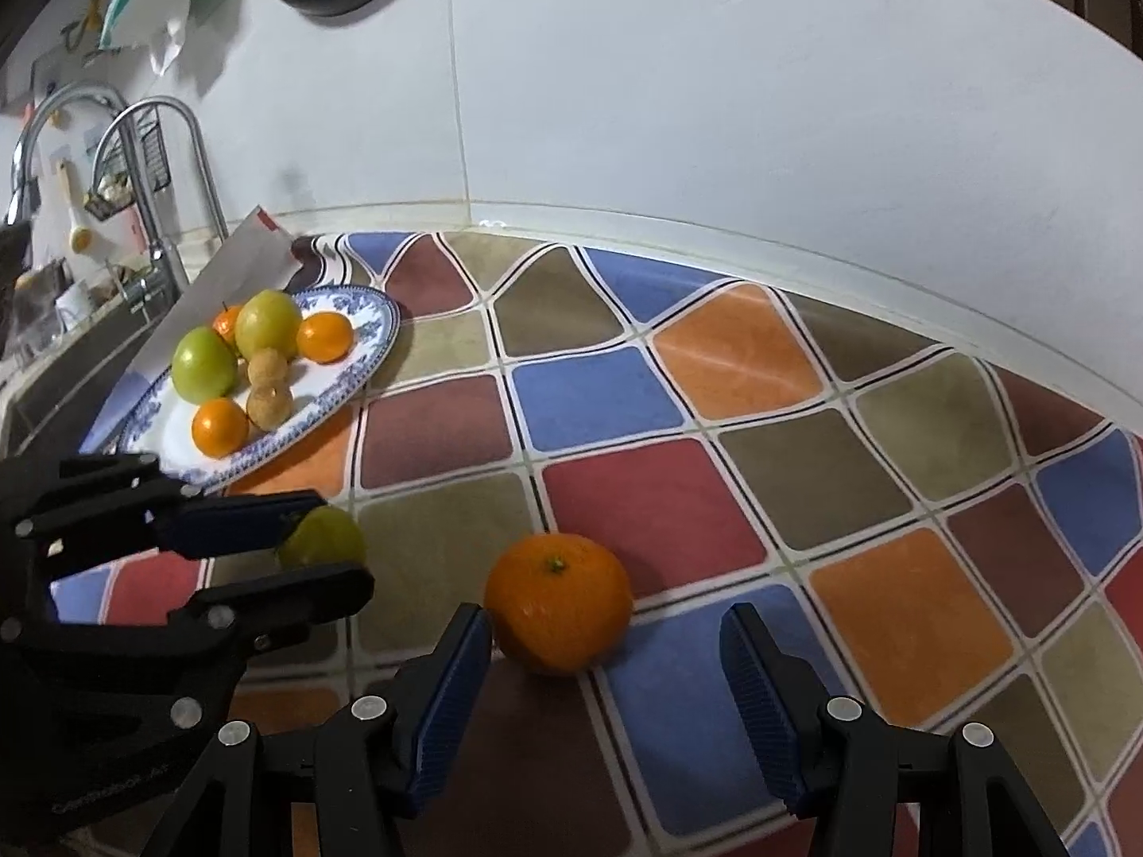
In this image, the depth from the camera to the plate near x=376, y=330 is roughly 26.5 cm.
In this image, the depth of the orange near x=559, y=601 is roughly 12.2 cm.
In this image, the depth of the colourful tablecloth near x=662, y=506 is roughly 18.4 cm.
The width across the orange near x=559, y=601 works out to 4.1 cm.
